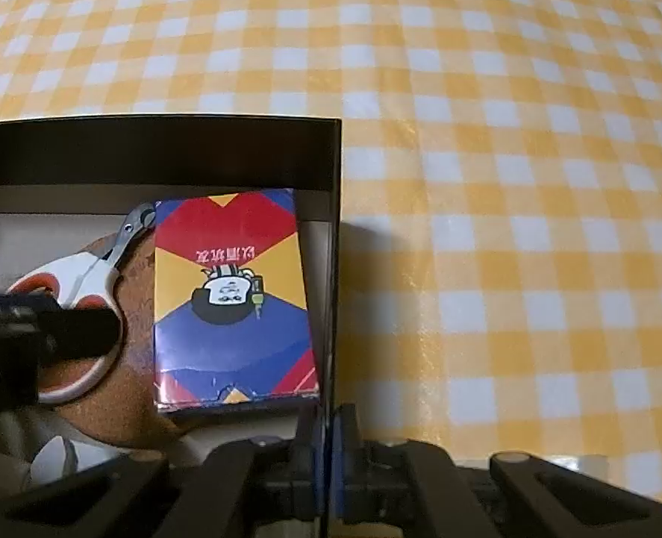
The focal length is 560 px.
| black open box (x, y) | (126,149) |
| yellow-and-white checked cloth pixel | (469,74) |
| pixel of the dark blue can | Not in frame |
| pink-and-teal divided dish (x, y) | Pink-and-teal divided dish not visible |
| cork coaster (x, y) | (130,418) |
